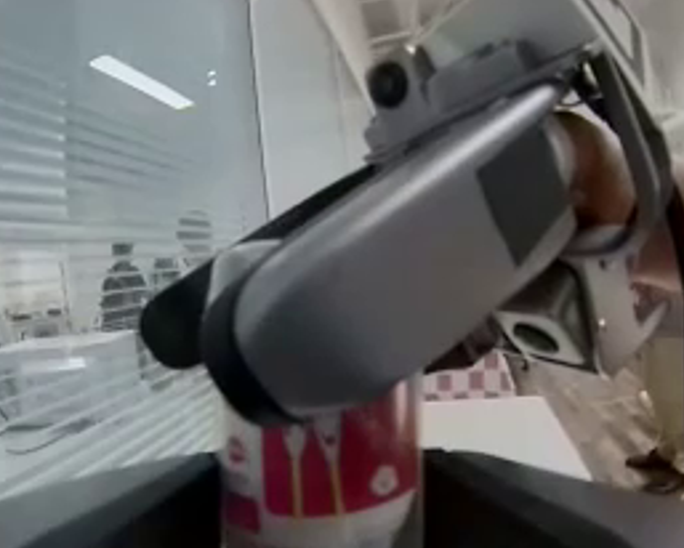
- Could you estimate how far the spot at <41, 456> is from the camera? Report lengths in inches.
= 13.0
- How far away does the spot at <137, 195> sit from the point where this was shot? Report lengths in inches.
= 20.5
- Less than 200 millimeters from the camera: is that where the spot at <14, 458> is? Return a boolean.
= False
